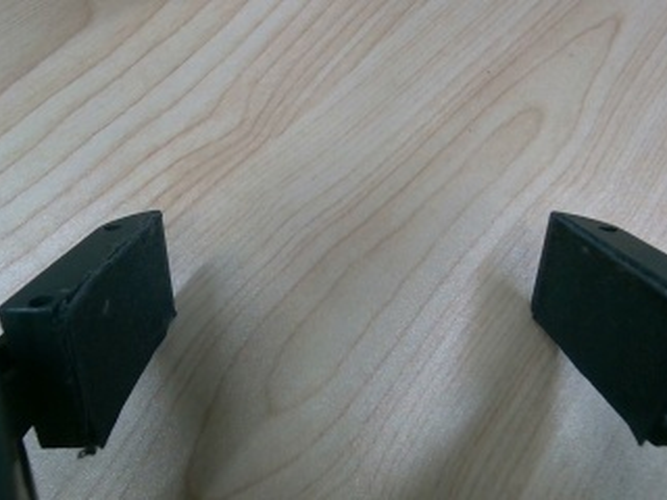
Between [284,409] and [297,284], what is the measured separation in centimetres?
2.7

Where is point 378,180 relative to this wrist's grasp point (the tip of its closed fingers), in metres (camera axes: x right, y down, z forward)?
(0.004, -0.020, 0.004)

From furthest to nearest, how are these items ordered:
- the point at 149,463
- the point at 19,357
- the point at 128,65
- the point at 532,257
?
the point at 128,65 → the point at 532,257 → the point at 149,463 → the point at 19,357

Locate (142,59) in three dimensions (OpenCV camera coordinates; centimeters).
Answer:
(-5.6, -5.6, 13.0)

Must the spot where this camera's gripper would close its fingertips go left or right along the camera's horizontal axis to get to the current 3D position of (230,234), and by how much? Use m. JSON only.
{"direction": "left", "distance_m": 0.032}

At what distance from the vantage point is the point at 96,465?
8.7 cm

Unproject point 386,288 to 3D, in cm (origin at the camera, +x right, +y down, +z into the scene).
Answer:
(1.2, 0.9, 10.4)

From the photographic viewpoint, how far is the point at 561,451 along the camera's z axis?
90mm

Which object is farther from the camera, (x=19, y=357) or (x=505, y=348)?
(x=505, y=348)

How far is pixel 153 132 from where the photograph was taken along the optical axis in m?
0.12

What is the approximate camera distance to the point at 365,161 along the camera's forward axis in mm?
118

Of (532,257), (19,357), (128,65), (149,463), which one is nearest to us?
(19,357)

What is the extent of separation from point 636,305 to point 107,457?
98mm

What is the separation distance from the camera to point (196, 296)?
0.333ft

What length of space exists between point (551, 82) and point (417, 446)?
0.350 feet

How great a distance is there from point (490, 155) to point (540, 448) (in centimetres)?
7.1

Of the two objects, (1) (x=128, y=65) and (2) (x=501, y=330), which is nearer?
(2) (x=501, y=330)

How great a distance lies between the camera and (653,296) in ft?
0.22

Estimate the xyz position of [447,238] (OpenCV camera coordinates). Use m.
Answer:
(0.027, -0.003, 0.109)

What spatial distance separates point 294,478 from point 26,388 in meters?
0.05

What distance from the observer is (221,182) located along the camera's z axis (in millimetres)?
114

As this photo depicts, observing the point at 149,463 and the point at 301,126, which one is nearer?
the point at 149,463

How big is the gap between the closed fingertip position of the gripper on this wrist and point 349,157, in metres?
0.03

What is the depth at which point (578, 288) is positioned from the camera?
8.2 cm

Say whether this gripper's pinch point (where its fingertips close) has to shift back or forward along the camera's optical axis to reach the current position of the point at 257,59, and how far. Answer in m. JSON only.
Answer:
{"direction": "forward", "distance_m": 0.019}

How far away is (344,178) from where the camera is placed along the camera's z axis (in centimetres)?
11.5

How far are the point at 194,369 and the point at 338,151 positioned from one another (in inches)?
2.53
